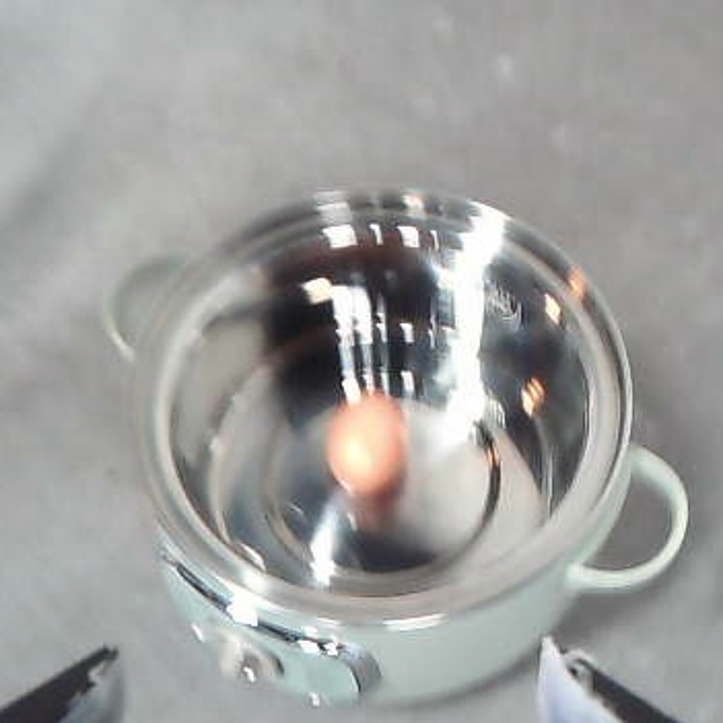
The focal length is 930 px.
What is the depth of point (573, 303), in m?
0.439
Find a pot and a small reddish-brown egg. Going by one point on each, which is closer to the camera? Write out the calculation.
Pot: pixel (398, 600), depth ≈ 39.2 cm
Small reddish-brown egg: pixel (367, 450), depth ≈ 47.5 cm
Depths: 39.2 < 47.5
Closer to the camera: pot
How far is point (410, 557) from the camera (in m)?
0.500
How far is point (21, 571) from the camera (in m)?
0.548
